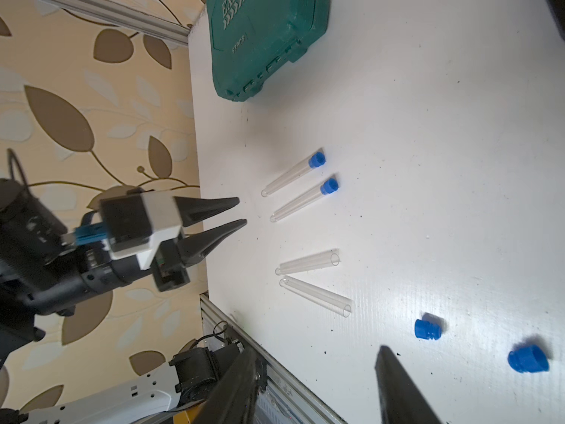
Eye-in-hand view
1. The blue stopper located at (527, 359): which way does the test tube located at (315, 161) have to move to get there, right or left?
Right.
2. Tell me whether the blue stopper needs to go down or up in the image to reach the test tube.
Up.
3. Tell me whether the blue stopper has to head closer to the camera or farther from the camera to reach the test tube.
Farther.
